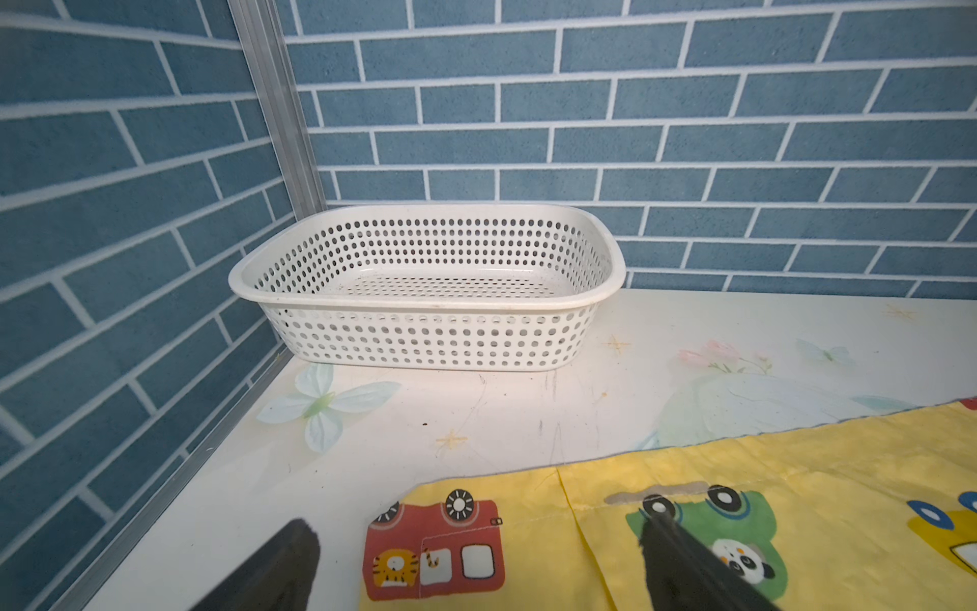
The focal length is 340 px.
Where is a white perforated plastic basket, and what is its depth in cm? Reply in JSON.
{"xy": [432, 285], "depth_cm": 44.1}
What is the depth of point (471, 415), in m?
0.278
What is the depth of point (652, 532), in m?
0.086
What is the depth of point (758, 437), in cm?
25.6
